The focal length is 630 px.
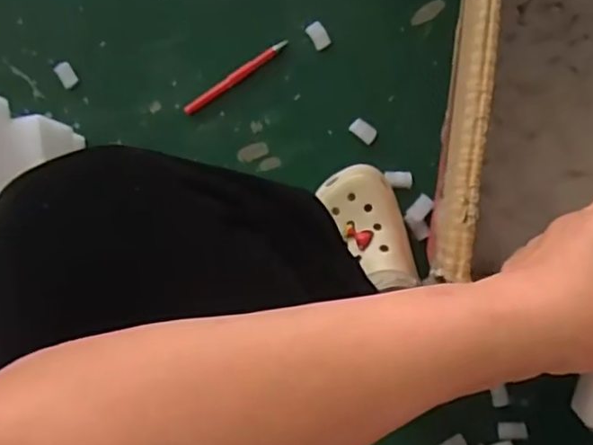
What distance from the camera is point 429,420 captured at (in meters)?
0.665

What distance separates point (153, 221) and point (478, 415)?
1.454ft

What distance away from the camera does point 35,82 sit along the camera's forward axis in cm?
75.6

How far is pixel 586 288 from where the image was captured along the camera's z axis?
0.272m

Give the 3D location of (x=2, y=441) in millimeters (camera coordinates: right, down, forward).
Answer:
(-96, 72, 212)

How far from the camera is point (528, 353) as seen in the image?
265mm

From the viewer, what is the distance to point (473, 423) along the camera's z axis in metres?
0.661

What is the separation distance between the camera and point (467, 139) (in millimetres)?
356

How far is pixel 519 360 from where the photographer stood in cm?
26.5

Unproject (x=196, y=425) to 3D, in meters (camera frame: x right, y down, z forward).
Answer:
(-0.035, 0.071, 0.223)

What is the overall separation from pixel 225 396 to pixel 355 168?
440 millimetres

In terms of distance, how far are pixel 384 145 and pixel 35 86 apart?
1.371 feet

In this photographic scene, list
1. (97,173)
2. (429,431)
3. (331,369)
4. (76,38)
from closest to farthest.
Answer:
(331,369), (97,173), (429,431), (76,38)

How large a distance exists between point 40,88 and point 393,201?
440mm

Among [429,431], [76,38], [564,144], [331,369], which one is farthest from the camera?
[76,38]

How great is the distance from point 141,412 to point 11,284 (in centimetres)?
13.8

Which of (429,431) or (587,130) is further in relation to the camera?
(429,431)

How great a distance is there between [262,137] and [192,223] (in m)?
0.321

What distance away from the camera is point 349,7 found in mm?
692

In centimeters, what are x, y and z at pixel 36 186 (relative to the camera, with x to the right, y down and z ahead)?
(-13.1, -1.8, 32.4)

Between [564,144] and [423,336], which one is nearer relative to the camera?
[423,336]

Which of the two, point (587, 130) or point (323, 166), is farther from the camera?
point (323, 166)

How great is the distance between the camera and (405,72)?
68.5 cm
